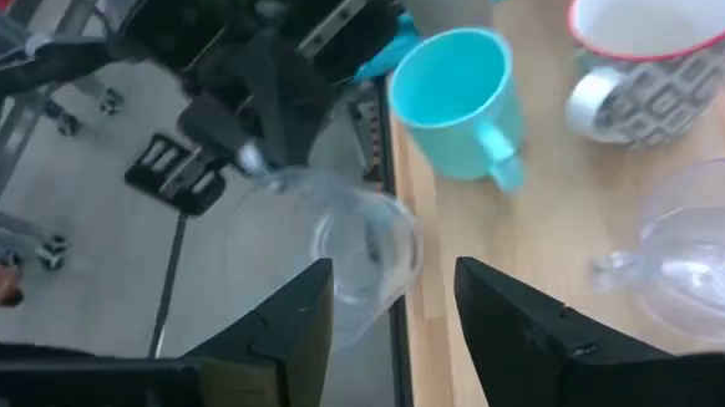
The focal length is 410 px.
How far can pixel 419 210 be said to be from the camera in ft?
1.70

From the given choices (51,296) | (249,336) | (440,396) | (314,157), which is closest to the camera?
(249,336)

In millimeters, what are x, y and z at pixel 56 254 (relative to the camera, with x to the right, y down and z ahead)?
(-1939, 324, 2505)

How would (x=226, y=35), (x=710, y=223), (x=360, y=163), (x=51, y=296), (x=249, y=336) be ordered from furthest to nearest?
(x=51, y=296), (x=360, y=163), (x=710, y=223), (x=226, y=35), (x=249, y=336)

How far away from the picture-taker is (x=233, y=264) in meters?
1.79

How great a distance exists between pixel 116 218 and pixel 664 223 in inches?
108.01

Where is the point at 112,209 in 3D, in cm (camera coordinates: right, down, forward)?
(-156.7, 4.0, 249.2)

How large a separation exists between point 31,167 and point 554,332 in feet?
12.75

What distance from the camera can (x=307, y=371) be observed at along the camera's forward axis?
74 millimetres

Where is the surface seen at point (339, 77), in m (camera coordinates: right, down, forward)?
(-0.014, -0.076, 0.246)

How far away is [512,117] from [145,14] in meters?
0.23

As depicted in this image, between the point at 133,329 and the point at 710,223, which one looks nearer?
the point at 710,223

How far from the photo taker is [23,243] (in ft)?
8.06

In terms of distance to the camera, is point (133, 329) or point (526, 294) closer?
point (526, 294)

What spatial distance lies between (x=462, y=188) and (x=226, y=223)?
5.799ft

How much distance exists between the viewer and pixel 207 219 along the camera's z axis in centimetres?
201.4

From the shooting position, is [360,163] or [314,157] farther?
[314,157]

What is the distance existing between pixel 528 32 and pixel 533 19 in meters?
0.02

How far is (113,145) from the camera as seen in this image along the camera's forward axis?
2857 millimetres

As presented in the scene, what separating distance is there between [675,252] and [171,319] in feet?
6.44

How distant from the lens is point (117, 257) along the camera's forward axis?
2236mm

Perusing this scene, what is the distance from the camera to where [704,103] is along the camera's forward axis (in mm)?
238

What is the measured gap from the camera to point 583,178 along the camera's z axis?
29.6 centimetres
